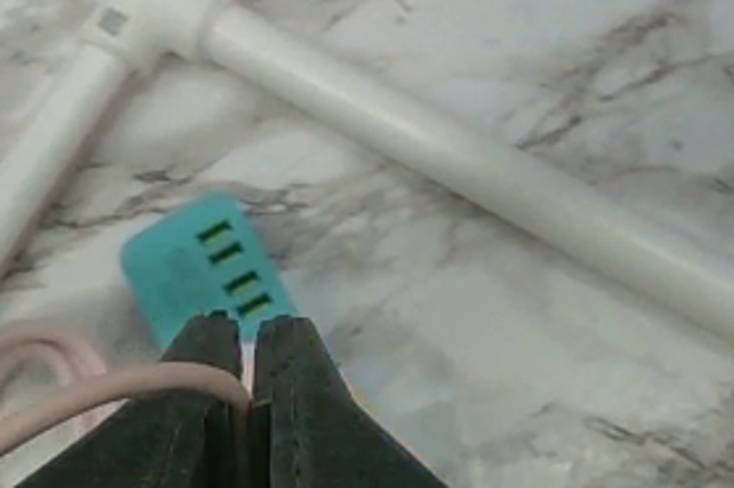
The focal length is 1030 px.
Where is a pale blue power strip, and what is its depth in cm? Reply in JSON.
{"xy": [197, 261], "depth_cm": 37.4}
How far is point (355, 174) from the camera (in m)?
0.409
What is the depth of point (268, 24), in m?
0.407
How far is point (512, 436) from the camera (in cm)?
36.9
